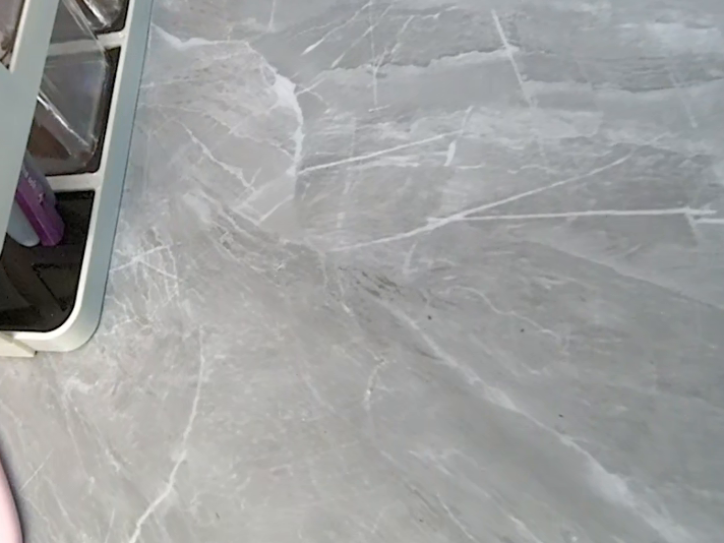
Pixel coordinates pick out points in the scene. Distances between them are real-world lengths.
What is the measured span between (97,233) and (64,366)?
0.06 meters

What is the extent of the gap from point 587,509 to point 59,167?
0.820ft

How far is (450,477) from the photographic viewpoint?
264mm

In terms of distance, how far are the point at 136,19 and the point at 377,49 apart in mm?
126

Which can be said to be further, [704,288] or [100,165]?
[100,165]

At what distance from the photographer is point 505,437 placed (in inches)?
10.53

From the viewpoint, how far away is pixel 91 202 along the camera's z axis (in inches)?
11.73

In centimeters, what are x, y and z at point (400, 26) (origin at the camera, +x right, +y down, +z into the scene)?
(1.5, -10.9, 33.1)

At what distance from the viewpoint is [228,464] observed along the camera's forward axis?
272 mm

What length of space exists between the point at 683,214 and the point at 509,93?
0.08 m

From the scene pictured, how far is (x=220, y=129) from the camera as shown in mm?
323

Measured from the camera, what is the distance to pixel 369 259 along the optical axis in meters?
0.29

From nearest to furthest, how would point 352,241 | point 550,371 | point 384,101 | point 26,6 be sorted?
1. point 26,6
2. point 550,371
3. point 352,241
4. point 384,101

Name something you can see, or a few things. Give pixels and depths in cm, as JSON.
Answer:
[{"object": "grey marble tabletop", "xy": [621, 149], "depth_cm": 30.0}]

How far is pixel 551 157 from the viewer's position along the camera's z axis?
302 mm

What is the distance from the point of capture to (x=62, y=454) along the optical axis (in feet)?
0.91

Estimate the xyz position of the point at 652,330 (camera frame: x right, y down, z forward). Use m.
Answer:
(0.098, 0.018, 0.276)

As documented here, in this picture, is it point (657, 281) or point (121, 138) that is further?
point (121, 138)
